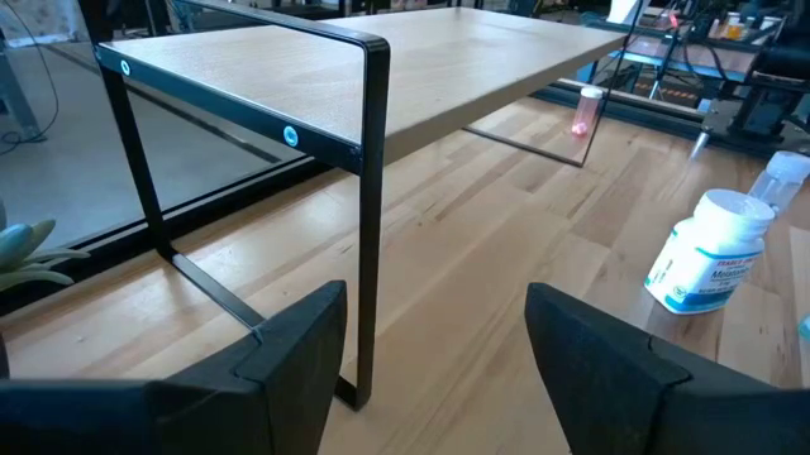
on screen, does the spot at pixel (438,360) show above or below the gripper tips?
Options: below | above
below
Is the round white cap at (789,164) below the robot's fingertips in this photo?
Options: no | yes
no
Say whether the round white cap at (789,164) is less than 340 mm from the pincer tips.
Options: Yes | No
Yes
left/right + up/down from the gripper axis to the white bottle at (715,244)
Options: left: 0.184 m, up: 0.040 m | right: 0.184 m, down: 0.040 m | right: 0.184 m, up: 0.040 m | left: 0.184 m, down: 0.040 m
right: 0.184 m, down: 0.040 m
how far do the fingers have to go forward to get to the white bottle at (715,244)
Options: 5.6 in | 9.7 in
5.6 in
